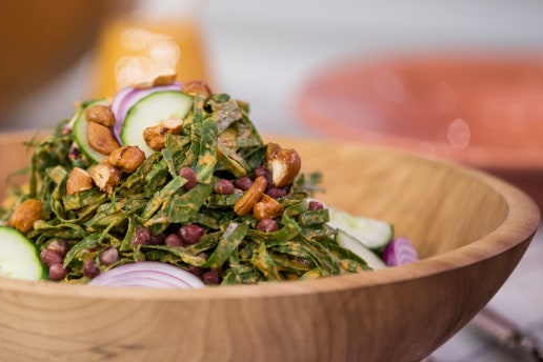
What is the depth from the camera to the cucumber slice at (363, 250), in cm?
102.9
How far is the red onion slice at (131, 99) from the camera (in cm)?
105.1
